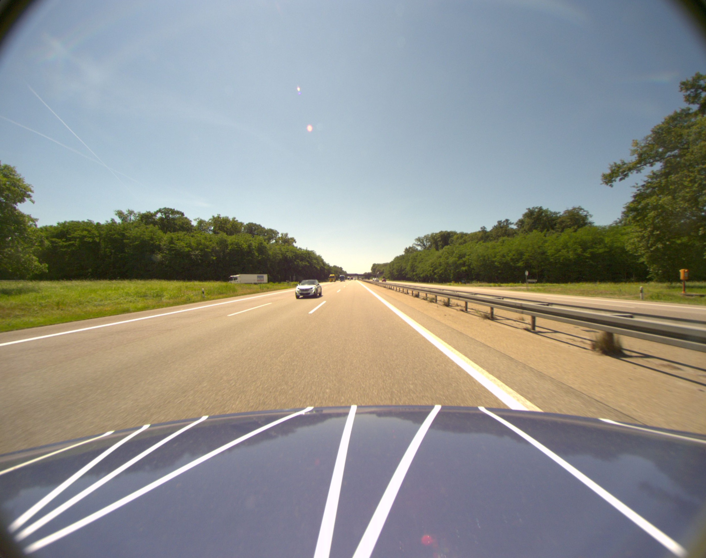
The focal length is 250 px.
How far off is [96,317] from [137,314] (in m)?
1.96

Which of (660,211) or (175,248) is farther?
(175,248)

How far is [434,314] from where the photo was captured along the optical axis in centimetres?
1072

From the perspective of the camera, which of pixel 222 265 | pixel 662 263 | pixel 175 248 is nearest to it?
pixel 662 263

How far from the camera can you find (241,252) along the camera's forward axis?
251ft

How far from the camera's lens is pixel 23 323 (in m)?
10.0

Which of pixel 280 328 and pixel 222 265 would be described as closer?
pixel 280 328

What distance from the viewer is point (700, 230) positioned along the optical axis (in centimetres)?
2335

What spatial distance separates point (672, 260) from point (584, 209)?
6924 cm

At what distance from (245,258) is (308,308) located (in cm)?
7183

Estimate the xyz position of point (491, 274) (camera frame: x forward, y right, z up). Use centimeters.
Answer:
(7345, 4061, 206)

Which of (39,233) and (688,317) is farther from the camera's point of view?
(39,233)

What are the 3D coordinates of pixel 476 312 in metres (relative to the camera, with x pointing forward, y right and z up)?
(10.91, 5.38, -1.36)

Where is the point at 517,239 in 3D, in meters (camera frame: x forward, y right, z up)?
(74.71, 49.21, 12.73)

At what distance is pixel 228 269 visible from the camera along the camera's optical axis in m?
74.3

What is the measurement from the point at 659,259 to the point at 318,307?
39.3m

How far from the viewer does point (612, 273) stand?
59.4 metres

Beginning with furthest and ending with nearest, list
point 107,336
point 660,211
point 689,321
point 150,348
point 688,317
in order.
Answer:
point 660,211 > point 688,317 > point 689,321 > point 107,336 > point 150,348

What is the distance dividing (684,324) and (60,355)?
1911 centimetres

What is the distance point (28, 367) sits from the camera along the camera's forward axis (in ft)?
17.3

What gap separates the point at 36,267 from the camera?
19.4 meters

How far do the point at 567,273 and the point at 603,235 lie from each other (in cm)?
1133

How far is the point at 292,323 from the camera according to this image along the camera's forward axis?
31.1 feet
